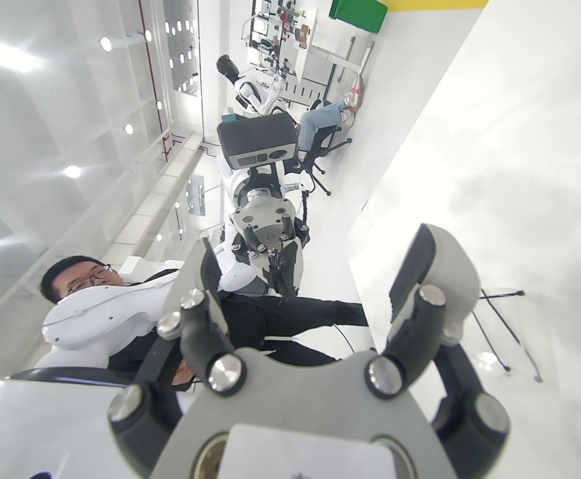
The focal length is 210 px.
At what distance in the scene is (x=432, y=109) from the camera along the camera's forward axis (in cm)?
34.7

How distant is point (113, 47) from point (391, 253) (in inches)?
241.81

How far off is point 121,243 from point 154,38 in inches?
178.38

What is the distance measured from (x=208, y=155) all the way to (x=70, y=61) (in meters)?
2.646

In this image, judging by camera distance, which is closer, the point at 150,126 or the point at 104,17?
the point at 104,17

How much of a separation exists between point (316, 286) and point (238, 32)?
6.309 meters

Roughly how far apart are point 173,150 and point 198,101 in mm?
1484

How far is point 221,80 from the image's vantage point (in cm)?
532.4

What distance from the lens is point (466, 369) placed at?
0.217 ft

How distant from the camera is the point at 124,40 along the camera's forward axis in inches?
160.46

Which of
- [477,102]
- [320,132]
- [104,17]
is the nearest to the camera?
[477,102]

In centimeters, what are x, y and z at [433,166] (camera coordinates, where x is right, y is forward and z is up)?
(25.1, 33.8, 12.9)

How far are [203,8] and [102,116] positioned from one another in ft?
11.103

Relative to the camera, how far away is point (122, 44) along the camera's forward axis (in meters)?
4.053

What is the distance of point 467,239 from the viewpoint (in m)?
0.271

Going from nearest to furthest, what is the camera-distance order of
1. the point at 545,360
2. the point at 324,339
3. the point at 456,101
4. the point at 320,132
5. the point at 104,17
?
the point at 545,360
the point at 456,101
the point at 324,339
the point at 320,132
the point at 104,17

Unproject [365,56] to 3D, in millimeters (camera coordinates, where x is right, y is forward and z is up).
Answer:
(786, 2002, 1922)

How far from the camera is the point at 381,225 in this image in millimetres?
459

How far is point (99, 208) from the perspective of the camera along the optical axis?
439.6 centimetres

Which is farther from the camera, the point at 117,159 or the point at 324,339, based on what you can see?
the point at 117,159

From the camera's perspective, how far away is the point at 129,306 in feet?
1.620

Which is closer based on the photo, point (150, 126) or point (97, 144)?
point (97, 144)

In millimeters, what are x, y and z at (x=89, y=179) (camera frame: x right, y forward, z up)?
(-3721, 4169, 1139)
